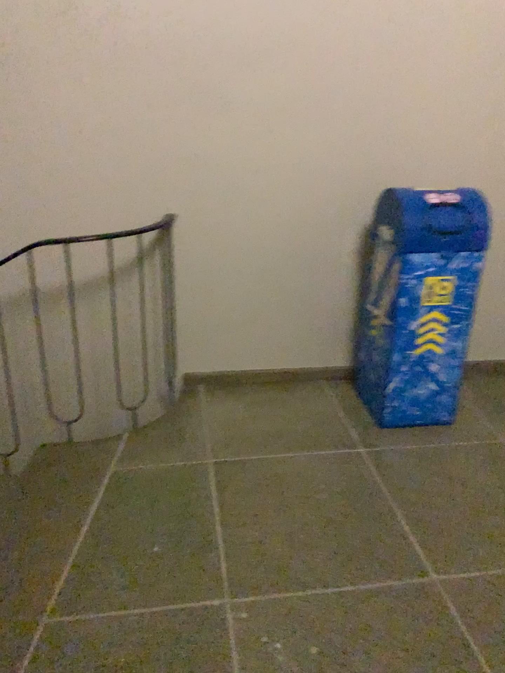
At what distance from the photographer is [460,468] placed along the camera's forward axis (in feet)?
7.69

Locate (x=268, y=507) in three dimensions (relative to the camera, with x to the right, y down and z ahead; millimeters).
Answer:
(63, 672, 2102)

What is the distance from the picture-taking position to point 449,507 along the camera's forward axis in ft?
6.95

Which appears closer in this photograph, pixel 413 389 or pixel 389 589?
pixel 389 589

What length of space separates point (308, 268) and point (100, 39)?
1.40 m

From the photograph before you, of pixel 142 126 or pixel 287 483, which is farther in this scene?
pixel 142 126

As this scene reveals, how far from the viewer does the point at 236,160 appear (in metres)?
2.62

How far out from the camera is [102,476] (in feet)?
7.45

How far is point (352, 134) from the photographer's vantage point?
2.65 meters

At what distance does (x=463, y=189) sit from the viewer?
2.56 metres

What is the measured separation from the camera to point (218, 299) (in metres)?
2.87

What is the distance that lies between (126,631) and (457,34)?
277 centimetres

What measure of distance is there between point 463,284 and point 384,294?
0.33m

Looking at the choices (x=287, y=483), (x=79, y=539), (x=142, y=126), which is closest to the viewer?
(x=79, y=539)

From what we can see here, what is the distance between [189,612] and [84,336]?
154cm

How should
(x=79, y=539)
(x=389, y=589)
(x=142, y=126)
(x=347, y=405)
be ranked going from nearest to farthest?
(x=389, y=589), (x=79, y=539), (x=142, y=126), (x=347, y=405)

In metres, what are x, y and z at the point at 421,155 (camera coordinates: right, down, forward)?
(0.83, -0.85, 2.72)

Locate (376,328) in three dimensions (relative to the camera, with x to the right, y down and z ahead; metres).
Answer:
(0.57, 0.00, 2.54)

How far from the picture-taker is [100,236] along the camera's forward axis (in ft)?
7.59

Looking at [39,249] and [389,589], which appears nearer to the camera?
[389,589]

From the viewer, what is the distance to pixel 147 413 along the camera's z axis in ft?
9.43

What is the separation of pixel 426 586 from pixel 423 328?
114 cm

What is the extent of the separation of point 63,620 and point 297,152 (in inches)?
83.2
